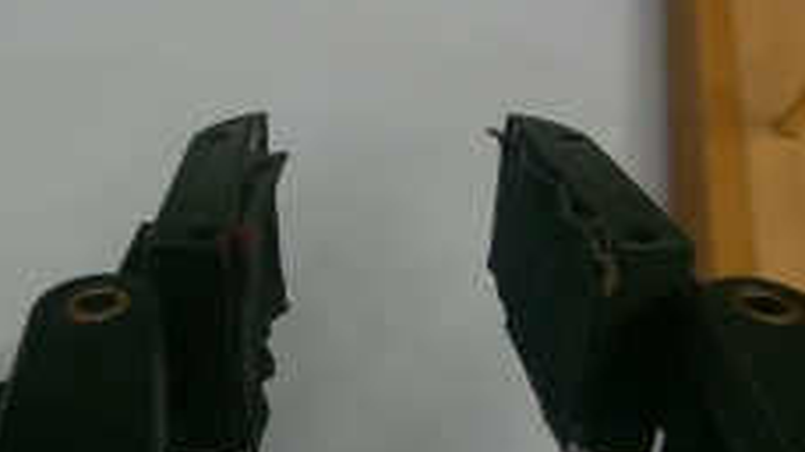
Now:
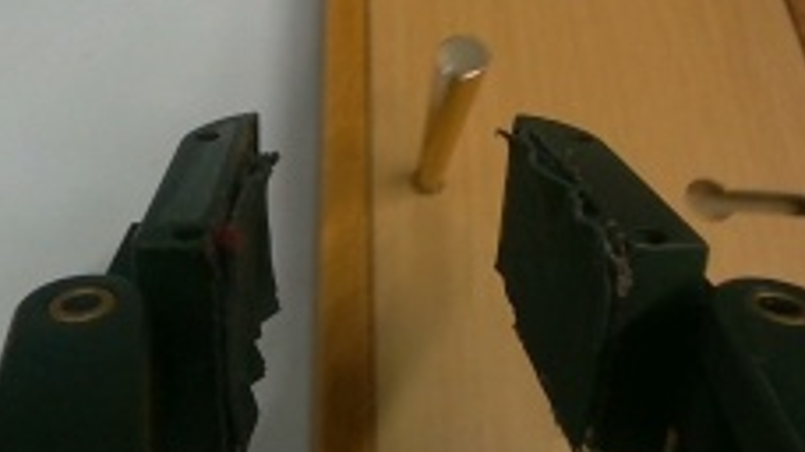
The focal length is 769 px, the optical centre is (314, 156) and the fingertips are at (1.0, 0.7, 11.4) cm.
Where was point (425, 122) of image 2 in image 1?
[804, 77]
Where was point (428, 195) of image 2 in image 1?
[791, 139]
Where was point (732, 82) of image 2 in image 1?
out of view
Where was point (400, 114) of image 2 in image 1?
[760, 77]
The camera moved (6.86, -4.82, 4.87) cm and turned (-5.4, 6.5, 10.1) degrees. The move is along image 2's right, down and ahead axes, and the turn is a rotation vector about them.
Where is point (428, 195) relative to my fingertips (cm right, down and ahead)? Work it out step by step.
Same point in image 1: (791, 139)
Lens distortion: small
Without the rotation = (791, 139) rotated by (5.4, -6.5, -10.1) degrees = (667, -3)
Disparity in x = 667 - 428 = 239 px
Pixels from centre = 667 - 314 = 353 px
Depth = (focal length * move right - pixels from centre * move ahead) / disparity = (769 * 6.86 - 353 * 4.87) / 239 = (5275.34 - 1719.11) / 239 = 3556.23 / 239 = 14.9 cm
Right of the camera = (x - centre x) * depth / focal length = (428 - 314) * 14.9 / 769 = 2.2 cm
Down from the camera = (y - centre y) * depth / focal length = (195 - 156) * 14.9 / 769 = 0.8 cm
From the fingertips = (right, down, depth) - fingertips = (2.2, 0.8, 14.9) - (1.0, 0.7, 11.4) = (1.2, 0.1, 3.5) cm
Between the fingers? no
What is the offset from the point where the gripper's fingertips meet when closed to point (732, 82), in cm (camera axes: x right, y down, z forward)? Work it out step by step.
Same point in image 1: out of view, so can't triangulate
Depth by eye ~ 16.9 cm
Right of the camera = (x - centre x) * depth / focal length = (732 - 314) * 16.9 / 769 = 9.2 cm
Down from the camera = (y - centre y) * depth / focal length = (82 - 156) * 16.9 / 769 = -1.6 cm
From the fingertips = (right, down, depth) - fingertips = (9.2, -1.6, 16.9) - (1.0, 0.7, 11.4) = (8.2, -2.3, 5.5) cm
Between the fingers? no
